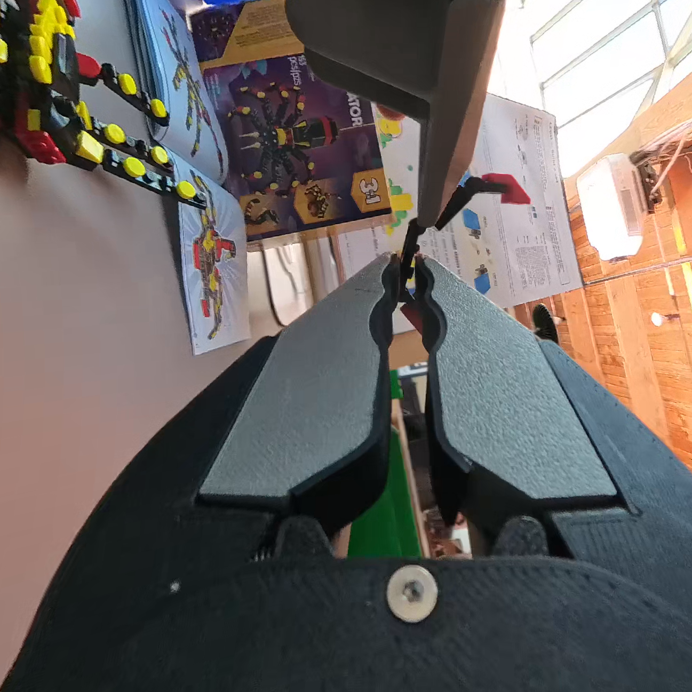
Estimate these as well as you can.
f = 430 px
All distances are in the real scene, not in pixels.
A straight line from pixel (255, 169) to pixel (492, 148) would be 330 millimetres long.
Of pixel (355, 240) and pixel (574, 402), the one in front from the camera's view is pixel (574, 402).
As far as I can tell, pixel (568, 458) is 68 millimetres from the camera.
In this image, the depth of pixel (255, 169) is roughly 359 millimetres.
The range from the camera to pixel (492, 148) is 517 millimetres.
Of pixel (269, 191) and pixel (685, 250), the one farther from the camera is pixel (685, 250).
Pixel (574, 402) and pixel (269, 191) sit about 332 millimetres from each other.
